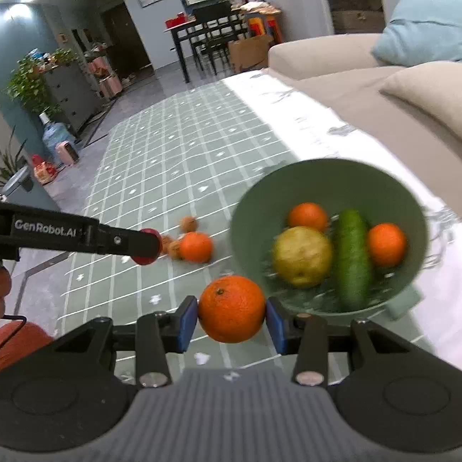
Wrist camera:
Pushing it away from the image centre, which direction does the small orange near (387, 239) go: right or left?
right
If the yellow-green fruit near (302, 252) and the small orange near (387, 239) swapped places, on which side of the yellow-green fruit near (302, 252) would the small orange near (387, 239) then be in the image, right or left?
left
